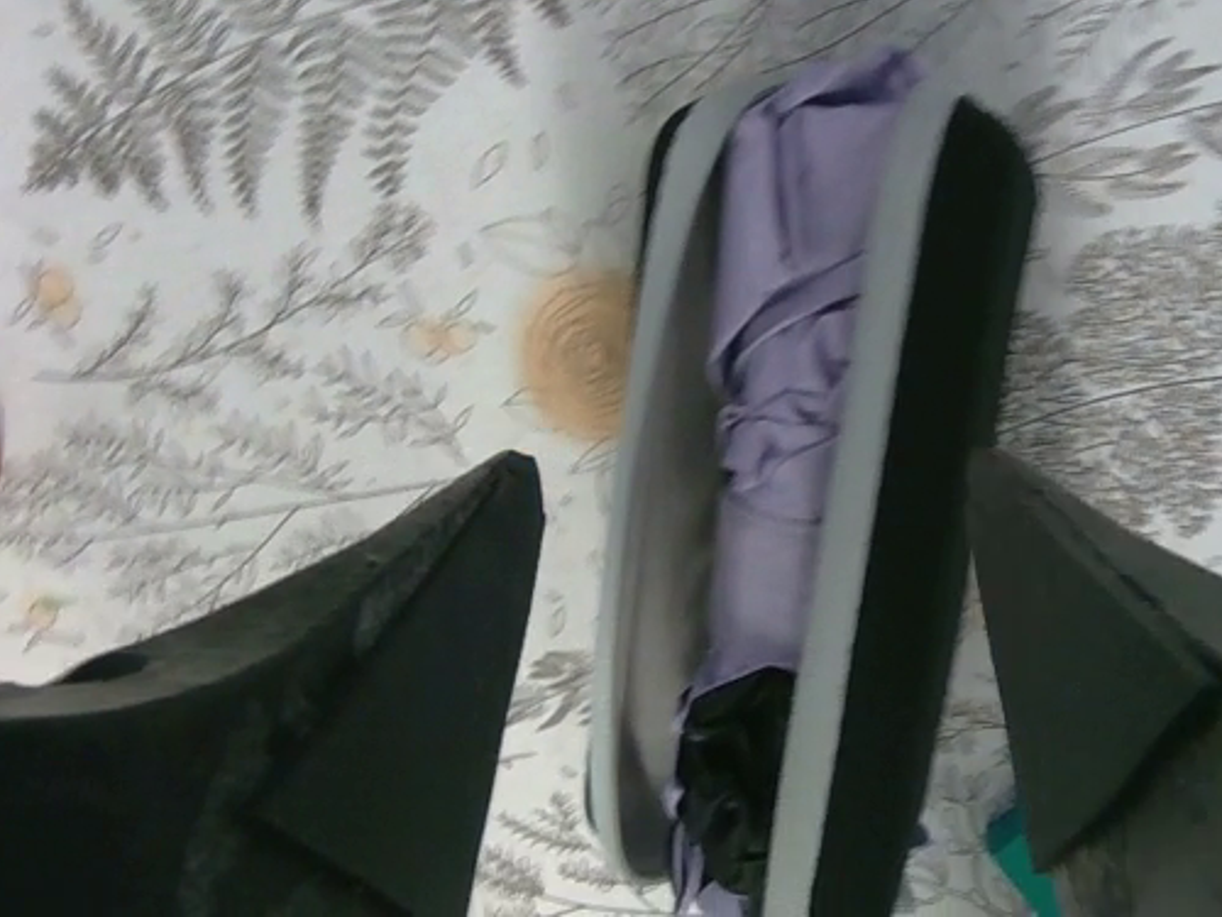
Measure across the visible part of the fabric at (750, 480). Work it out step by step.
True span ≈ 15.8 cm
Edges: (677, 852), (833, 63)
Span in pixels = √((833 − 677)² + (852 − 63)²) = 804 px
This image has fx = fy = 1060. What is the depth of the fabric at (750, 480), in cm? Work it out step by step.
Depth = focal length × true span / span in pixels = 1060 × 15.8 / 804 = 20.8 cm
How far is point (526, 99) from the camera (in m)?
0.27
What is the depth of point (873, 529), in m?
0.18
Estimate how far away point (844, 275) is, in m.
0.20
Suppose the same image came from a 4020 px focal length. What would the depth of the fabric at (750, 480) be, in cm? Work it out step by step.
Depth = focal length × true span / span in pixels = 4020 × 15.8 / 804 = 79.0 cm
